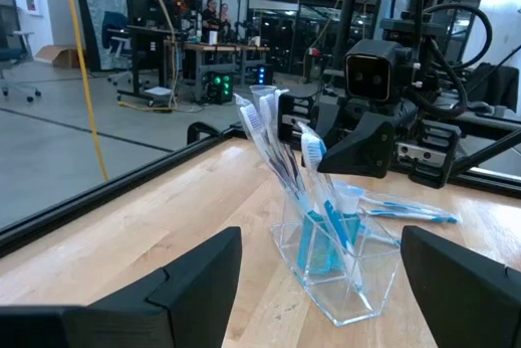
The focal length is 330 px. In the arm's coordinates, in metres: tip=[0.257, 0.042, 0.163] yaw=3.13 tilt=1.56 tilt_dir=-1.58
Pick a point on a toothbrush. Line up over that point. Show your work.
Toothbrush: at (312, 146)
Where the gripper would land: below the picture
Error right in the picture ≈ 0.008 m
Error up in the picture ≈ 0.152 m
Picture right, in the arm's axes = (cos(yaw), sin(yaw)) = (cos(3.13), sin(3.13)) = (-1.000, 0.012)
Picture up, in the arm's axes = (-sin(yaw), cos(yaw)) = (-0.012, -1.000)
Move = error right × picture right + error up × picture up = 0.008 × (-1.000, 0.012) + 0.152 × (-0.012, -1.000) = (-0.010, -0.152) m
Goal = tip + move = (0.257, 0.042) + (-0.010, -0.152) = (0.247, -0.110) m
Length of the move = √((-0.010)² + (-0.152)²) = 0.152 m
Lined up already (within 0.02 m)? 0.152 ≥ 0.02, so no
